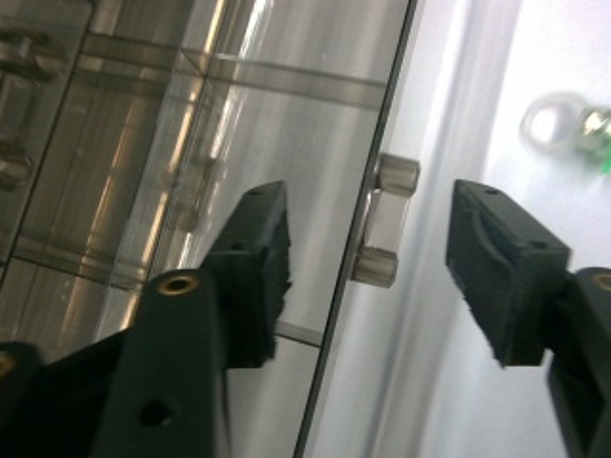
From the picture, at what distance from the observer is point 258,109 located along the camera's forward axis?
0.177 metres

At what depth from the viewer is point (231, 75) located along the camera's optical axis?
6.84 inches

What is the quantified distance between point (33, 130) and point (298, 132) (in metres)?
0.094

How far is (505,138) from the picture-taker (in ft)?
0.478

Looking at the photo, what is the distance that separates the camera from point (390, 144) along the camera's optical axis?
0.518 ft

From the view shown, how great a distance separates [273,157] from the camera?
0.563 feet

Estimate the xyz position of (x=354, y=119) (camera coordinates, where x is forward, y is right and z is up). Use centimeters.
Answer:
(16.4, 2.0, 4.4)

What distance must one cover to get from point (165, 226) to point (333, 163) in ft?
0.221

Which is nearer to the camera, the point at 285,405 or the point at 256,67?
the point at 285,405

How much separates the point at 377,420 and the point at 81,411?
0.106 meters

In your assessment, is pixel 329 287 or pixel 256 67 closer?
pixel 329 287

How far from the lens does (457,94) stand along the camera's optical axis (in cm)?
15.3

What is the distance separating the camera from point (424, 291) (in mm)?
147

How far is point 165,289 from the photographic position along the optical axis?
8.1cm

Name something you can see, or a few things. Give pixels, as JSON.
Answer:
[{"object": "small clear handle", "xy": [384, 222]}]

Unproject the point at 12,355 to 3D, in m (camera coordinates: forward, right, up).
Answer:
(0.069, -0.046, -0.020)

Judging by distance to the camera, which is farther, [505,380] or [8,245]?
[505,380]

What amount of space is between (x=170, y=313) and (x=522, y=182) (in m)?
0.126
